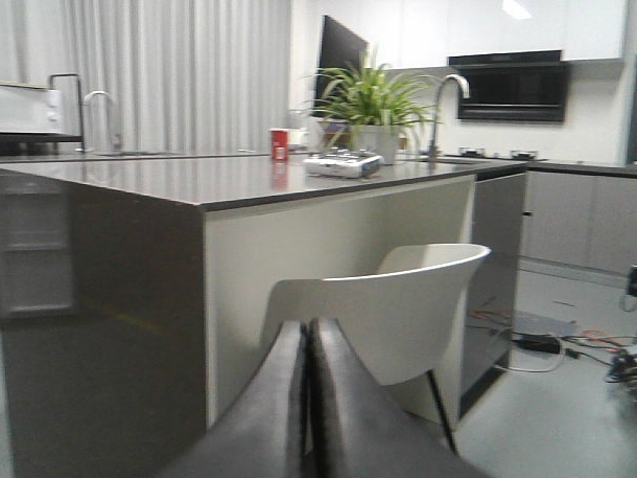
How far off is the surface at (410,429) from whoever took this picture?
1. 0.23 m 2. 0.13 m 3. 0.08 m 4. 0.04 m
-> 3. 0.08 m
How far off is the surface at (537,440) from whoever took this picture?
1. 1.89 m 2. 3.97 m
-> 1. 1.89 m
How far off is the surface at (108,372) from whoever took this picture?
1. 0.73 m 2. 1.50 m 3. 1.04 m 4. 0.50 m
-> 3. 1.04 m
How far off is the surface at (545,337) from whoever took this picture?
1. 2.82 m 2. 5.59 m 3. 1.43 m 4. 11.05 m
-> 1. 2.82 m
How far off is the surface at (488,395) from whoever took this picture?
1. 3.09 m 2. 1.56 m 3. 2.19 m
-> 3. 2.19 m
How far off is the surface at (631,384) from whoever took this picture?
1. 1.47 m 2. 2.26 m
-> 2. 2.26 m
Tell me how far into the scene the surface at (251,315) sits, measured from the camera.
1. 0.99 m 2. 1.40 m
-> 2. 1.40 m
